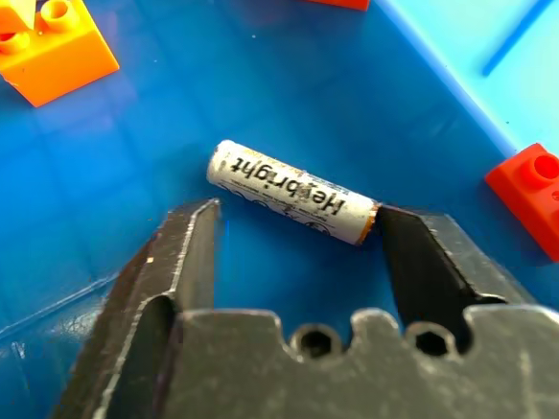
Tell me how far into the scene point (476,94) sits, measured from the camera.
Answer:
approx. 0.127 m
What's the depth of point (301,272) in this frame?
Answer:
approx. 0.108 m
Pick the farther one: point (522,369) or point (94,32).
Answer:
point (94,32)
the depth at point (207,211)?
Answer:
approx. 0.101 m
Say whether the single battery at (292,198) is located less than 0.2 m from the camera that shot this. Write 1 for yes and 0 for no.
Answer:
1
